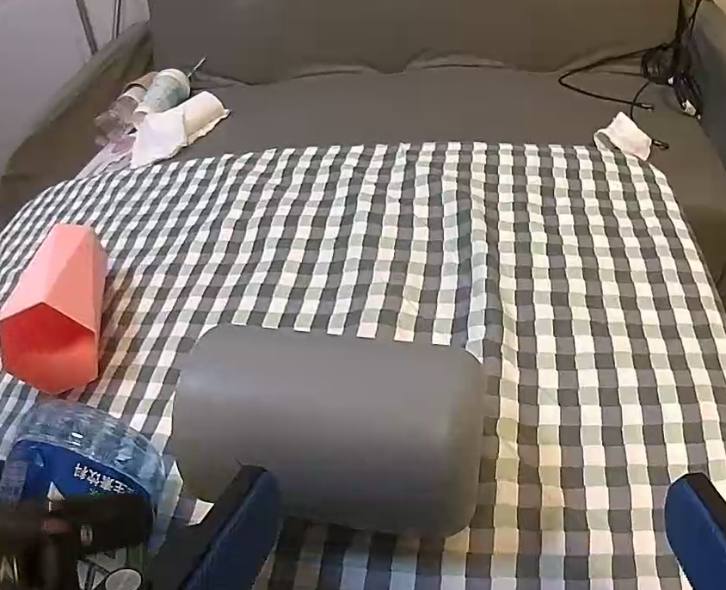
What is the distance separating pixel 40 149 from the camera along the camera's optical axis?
0.858 metres

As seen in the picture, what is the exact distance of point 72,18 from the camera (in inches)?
47.11

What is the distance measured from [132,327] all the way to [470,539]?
0.229 metres

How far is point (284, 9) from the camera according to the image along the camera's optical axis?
100.3 centimetres

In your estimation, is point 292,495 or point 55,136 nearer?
point 292,495

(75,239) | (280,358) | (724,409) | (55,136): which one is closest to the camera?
(280,358)

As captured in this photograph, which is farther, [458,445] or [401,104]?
[401,104]

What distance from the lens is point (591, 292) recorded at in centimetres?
26.2

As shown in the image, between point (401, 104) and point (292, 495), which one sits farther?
point (401, 104)

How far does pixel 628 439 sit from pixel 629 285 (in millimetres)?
98

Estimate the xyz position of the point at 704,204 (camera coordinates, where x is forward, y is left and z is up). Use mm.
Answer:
(629, -472, 138)

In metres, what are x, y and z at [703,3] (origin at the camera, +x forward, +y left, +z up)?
(0.793, -0.645, 0.616)

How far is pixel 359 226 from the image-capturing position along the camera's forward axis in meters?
0.324

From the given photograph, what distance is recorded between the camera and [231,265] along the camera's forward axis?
0.328 metres

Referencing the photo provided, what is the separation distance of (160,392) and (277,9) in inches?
39.06

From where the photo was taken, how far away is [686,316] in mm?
239

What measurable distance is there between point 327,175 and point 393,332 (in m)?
0.159

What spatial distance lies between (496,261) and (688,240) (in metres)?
0.124

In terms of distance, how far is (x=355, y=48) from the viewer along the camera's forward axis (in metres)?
1.027

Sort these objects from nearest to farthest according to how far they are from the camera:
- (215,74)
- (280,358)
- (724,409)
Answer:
(280,358) → (724,409) → (215,74)

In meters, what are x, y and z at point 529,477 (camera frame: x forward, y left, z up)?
(0.197, -0.065, -0.074)

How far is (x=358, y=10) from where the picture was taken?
3.204 feet

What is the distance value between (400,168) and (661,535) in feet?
0.931
